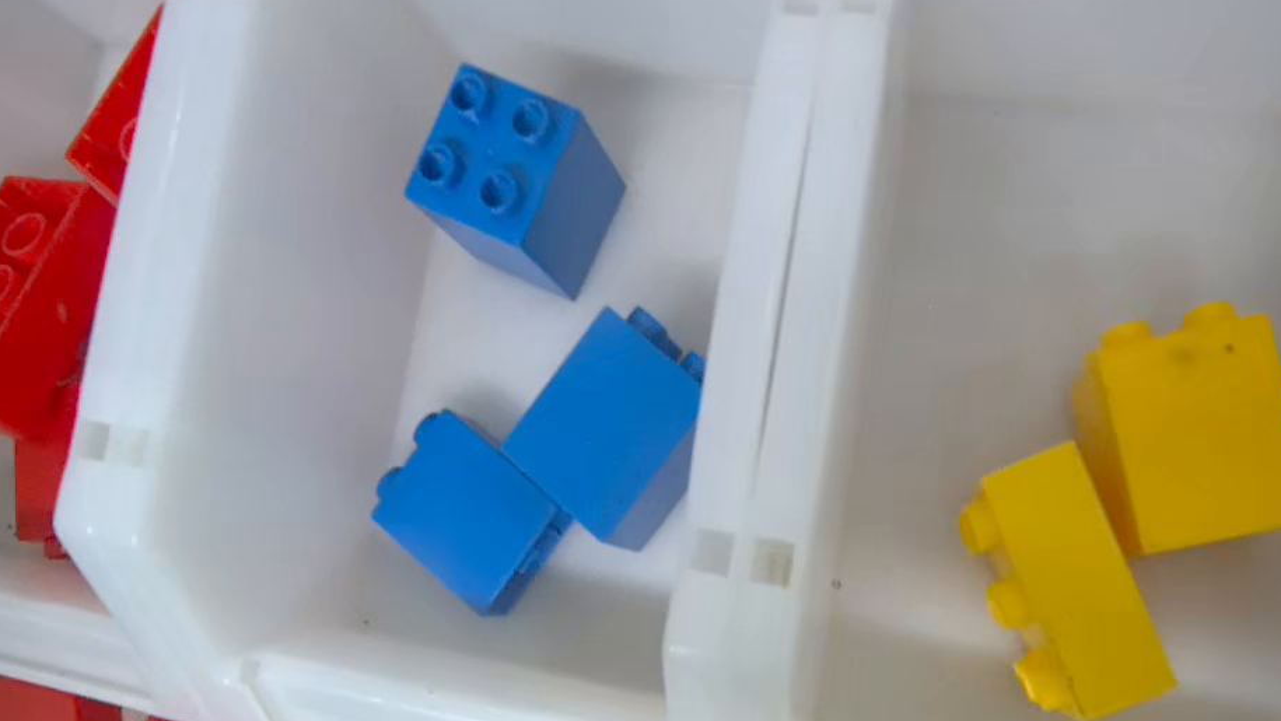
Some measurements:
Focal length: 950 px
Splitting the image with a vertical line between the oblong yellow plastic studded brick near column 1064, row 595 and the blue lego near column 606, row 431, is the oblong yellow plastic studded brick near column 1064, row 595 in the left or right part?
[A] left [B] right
B
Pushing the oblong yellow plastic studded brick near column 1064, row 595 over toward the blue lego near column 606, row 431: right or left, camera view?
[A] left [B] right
A
